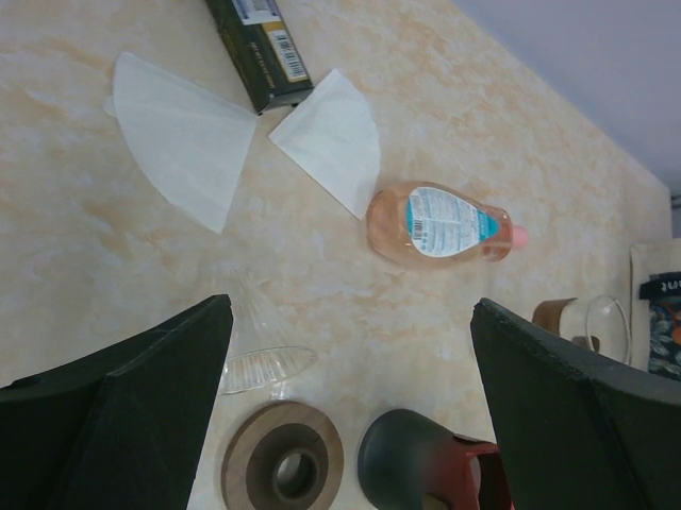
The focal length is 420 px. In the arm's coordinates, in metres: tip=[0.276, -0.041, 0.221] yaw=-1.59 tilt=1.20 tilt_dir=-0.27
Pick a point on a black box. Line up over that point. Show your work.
Black box: pixel (251, 29)
Going straight down, the gripper lands at: (206, 338)
Error right in the image ≈ 0.000 m
Error up in the image ≈ 0.245 m
Image right, in the arm's axes = (cos(yaw), sin(yaw)) = (cos(-1.59), sin(-1.59)) = (-0.019, -1.000)
Image up, in the arm's axes = (-sin(yaw), cos(yaw)) = (1.000, -0.019)
Move = error right · image right + error up · image up = 0.000 · (-0.019, -1.000) + 0.245 · (1.000, -0.019) = (0.245, -0.005) m
Goal = tip + move = (0.276, -0.041) + (0.245, -0.005) = (0.521, -0.046) m
Distance to move = √(0.245² + (-0.005)²) = 0.245 m
Lined up before moving (within 0.02 m)? 0.245 ≥ 0.02, so no
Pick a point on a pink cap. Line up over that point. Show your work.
Pink cap: pixel (521, 236)
Going straight down, the gripper lands at: (206, 338)
Error right in the image ≈ 0.338 m
Error up in the image ≈ 0.127 m
Image right, in the arm's axes = (cos(yaw), sin(yaw)) = (cos(-1.59), sin(-1.59)) = (-0.019, -1.000)
Image up, in the arm's axes = (-sin(yaw), cos(yaw)) = (1.000, -0.019)
Move = error right · image right + error up · image up = 0.338 · (-0.019, -1.000) + 0.127 · (1.000, -0.019) = (0.121, -0.340) m
Goal = tip + move = (0.276, -0.041) + (0.121, -0.340) = (0.397, -0.381) m
Distance to move = √(0.121² + (-0.340)²) = 0.361 m
Lined up before moving (within 0.02 m)? 0.361 ≥ 0.02, so no
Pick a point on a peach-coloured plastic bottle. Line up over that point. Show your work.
Peach-coloured plastic bottle: pixel (424, 225)
Going straight down, the gripper lands at: (206, 338)
Error right in the image ≈ 0.176 m
Error up in the image ≈ 0.107 m
Image right, in the arm's axes = (cos(yaw), sin(yaw)) = (cos(-1.59), sin(-1.59)) = (-0.019, -1.000)
Image up, in the arm's axes = (-sin(yaw), cos(yaw)) = (1.000, -0.019)
Move = error right · image right + error up · image up = 0.176 · (-0.019, -1.000) + 0.107 · (1.000, -0.019) = (0.104, -0.178) m
Goal = tip + move = (0.276, -0.041) + (0.104, -0.178) = (0.380, -0.219) m
Distance to move = √(0.104² + (-0.178)²) = 0.206 m
Lined up before moving (within 0.02 m)? 0.206 ≥ 0.02, so no
